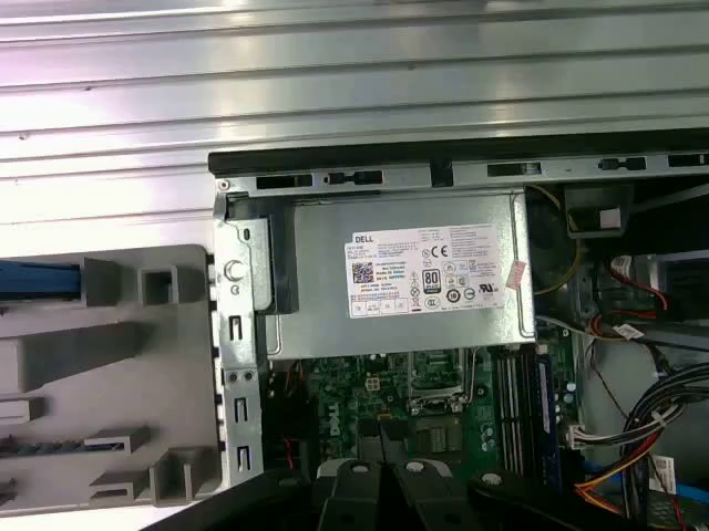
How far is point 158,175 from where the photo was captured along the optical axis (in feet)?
1.23

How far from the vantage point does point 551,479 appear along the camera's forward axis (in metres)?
0.34

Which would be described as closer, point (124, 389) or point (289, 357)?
point (289, 357)

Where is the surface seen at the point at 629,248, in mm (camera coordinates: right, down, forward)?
(195, -17, 307)

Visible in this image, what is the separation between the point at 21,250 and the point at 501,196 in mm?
388

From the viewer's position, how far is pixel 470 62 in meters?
0.39

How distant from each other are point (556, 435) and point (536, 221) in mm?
173

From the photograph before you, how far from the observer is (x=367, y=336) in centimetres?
21.9

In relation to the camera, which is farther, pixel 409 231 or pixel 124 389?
pixel 124 389

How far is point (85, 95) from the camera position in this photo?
1.239ft

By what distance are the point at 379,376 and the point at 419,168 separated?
198mm

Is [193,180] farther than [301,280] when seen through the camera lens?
Yes

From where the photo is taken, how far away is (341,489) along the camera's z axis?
99 millimetres

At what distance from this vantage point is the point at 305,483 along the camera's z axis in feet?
0.34

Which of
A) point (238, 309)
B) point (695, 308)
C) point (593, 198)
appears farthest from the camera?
point (695, 308)

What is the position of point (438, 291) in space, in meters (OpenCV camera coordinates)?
(0.043, 0.010, 0.221)

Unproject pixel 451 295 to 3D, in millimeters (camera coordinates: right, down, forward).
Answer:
(50, 12, 221)

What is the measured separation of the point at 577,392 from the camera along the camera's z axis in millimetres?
364

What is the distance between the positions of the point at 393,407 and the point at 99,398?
0.24 m

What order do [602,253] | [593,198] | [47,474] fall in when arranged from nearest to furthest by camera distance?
1. [593,198]
2. [602,253]
3. [47,474]

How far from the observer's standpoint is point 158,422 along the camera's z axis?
36.0cm

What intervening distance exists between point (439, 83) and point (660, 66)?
200 millimetres

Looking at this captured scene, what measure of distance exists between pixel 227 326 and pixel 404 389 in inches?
7.77
